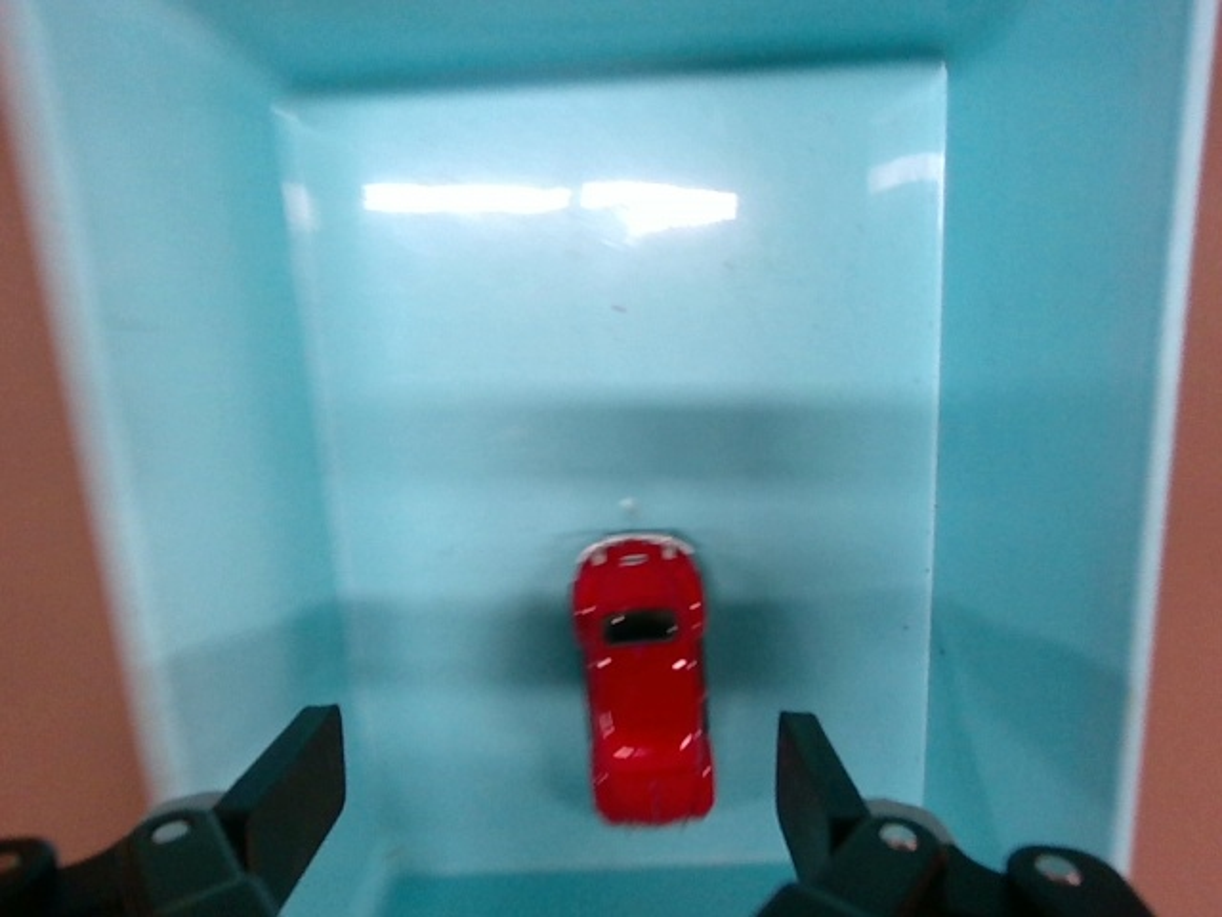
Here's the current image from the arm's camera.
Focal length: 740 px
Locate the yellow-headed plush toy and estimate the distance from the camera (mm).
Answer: I'd need a view that shows the yellow-headed plush toy, and this one doesn't.
